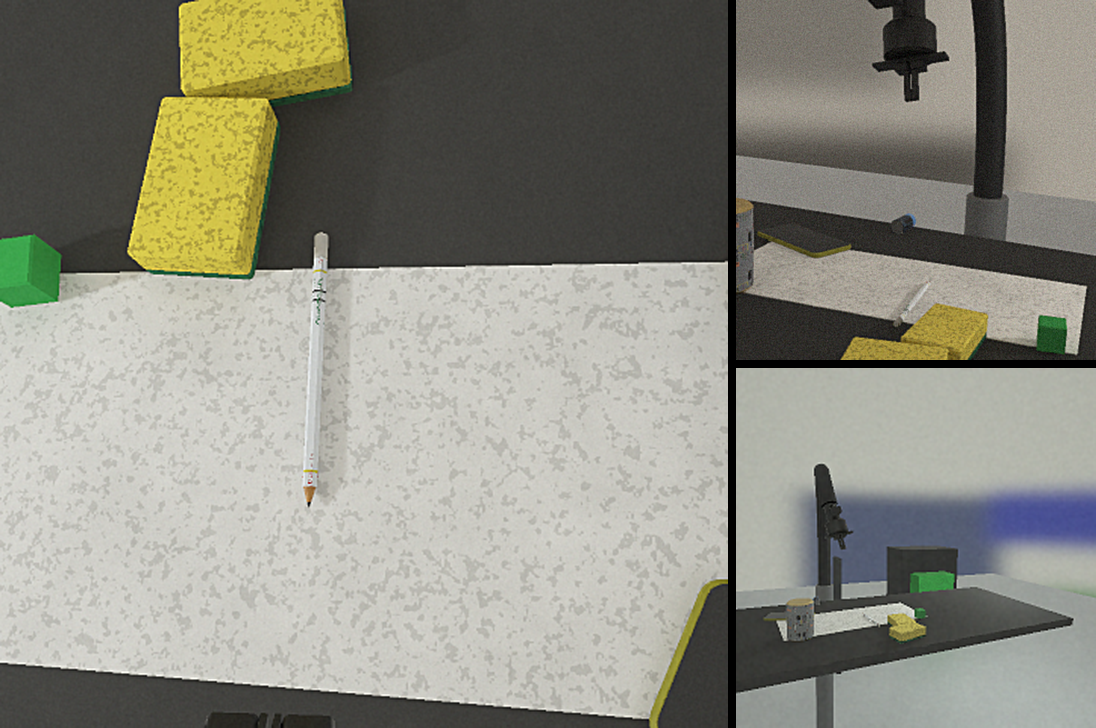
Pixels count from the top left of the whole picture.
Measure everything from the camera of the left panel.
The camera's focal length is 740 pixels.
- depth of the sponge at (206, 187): 398 mm
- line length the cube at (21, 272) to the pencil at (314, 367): 169 mm
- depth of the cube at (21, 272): 401 mm
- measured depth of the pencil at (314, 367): 382 mm
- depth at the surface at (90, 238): 437 mm
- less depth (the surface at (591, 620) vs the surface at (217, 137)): the surface at (591, 620)
